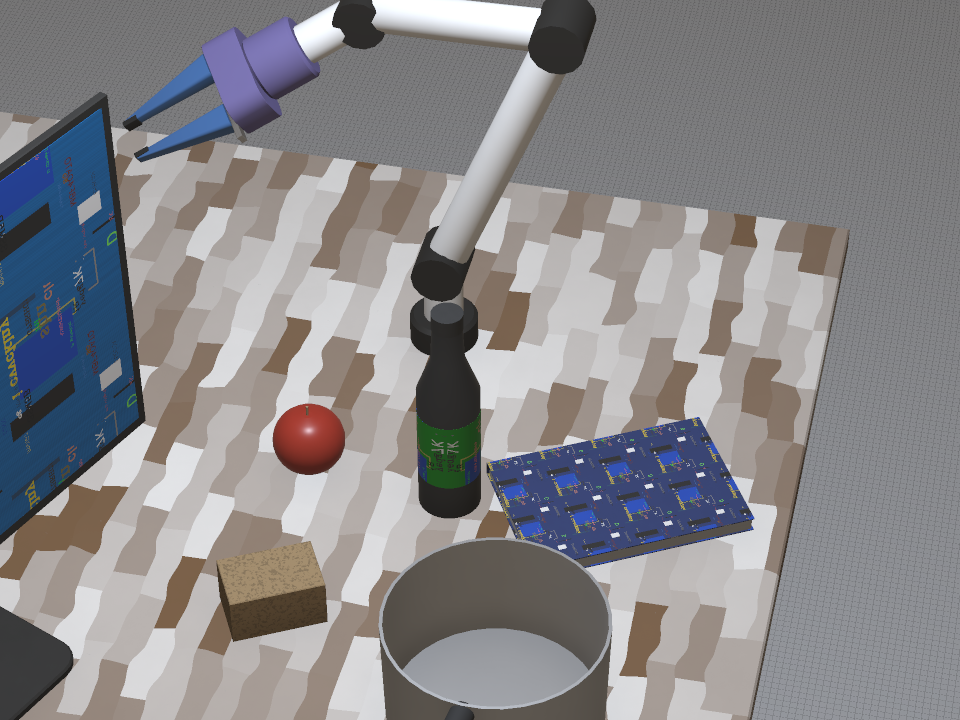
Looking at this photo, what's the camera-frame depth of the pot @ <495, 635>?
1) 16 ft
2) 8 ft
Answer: 2) 8 ft
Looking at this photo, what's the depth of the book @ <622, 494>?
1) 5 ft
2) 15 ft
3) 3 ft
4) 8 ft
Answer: 4) 8 ft
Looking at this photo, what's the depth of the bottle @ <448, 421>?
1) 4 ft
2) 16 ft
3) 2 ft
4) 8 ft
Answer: 4) 8 ft
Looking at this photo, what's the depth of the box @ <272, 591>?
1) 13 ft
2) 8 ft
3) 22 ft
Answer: 2) 8 ft
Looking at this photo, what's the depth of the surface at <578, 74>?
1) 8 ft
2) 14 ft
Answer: 2) 14 ft
